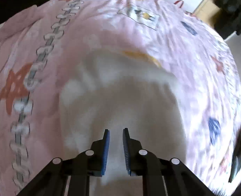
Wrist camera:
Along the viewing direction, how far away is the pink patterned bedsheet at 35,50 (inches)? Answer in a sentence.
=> The distance between the lens and the pink patterned bedsheet at 35,50 is 9.1 in.
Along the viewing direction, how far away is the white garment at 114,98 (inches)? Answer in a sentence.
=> The distance between the lens and the white garment at 114,98 is 8.2 in.
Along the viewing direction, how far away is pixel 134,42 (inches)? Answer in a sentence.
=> The distance between the lens and pixel 134,42 is 12.0 in.
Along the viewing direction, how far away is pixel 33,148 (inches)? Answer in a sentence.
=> The distance between the lens and pixel 33,148 is 6.7 in.
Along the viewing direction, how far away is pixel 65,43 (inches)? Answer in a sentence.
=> The distance between the lens and pixel 65,43 is 10.1 in.
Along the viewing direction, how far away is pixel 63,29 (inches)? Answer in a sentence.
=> The distance between the lens and pixel 63,29 is 10.6 in.
